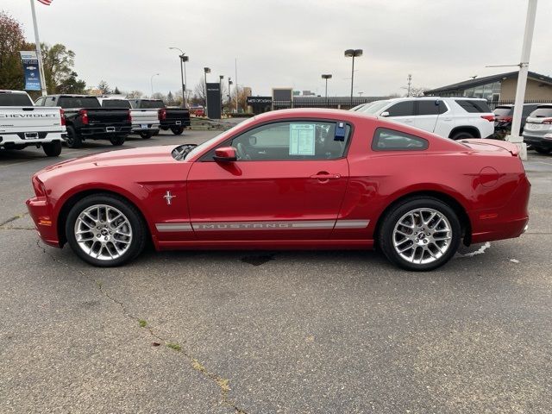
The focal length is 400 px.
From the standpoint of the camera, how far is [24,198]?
683cm

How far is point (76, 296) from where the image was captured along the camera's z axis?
131 inches

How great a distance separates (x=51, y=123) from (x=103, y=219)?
8.83 meters

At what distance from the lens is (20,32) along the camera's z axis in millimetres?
36000

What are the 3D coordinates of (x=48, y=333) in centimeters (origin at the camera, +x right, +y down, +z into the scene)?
(-157, 87, 279)

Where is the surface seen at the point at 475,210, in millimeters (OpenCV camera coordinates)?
(1833, 36, 3705)

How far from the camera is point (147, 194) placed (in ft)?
12.2

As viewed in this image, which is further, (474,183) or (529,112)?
(529,112)

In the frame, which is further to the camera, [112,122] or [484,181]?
[112,122]

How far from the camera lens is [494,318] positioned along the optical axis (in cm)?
299

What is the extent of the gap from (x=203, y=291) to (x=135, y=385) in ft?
3.84

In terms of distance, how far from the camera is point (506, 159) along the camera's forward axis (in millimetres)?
3754

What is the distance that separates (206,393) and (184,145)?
3.40m

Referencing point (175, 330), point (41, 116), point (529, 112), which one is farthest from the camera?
point (529, 112)

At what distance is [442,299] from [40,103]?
52.9ft

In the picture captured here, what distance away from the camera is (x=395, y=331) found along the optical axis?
282cm

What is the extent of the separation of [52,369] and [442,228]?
3287 mm

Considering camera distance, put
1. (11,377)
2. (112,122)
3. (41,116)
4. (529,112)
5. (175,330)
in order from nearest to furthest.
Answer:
(11,377) < (175,330) < (41,116) < (112,122) < (529,112)

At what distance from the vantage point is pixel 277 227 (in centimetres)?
375

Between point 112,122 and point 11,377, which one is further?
point 112,122

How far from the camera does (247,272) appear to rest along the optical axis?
380 centimetres

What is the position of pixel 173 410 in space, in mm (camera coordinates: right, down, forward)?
(-530, 1058, 2094)

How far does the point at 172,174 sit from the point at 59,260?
155 cm
